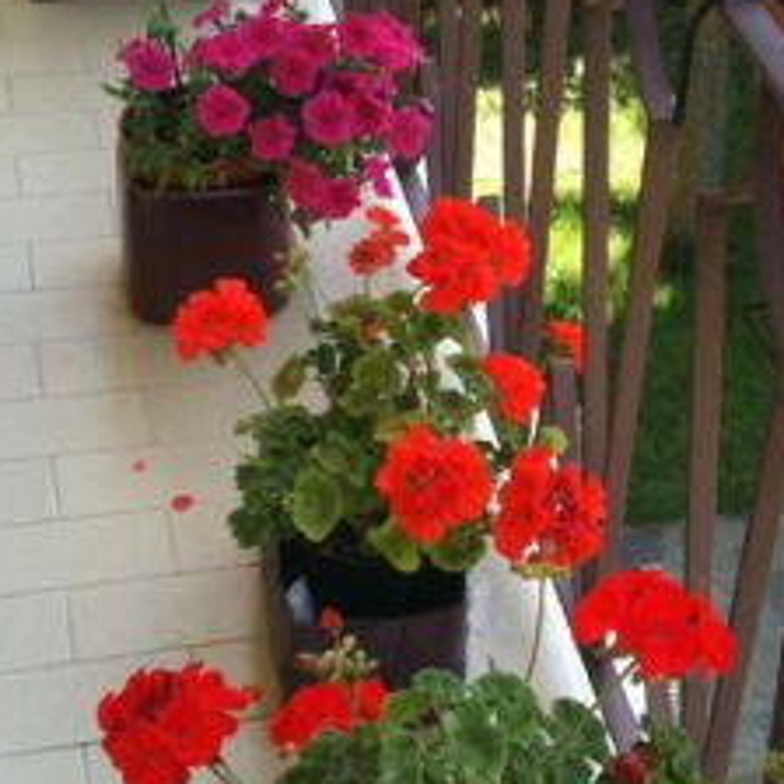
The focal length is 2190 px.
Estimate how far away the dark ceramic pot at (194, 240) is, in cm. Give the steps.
Edges: (122, 240), (291, 240)
Real size ≈ 19.7 cm
Apparent size = 291 - 122 = 169 px
Distance = focal length · real size / apparent size = 2190 · 19.7 / 169 = 255.3 cm
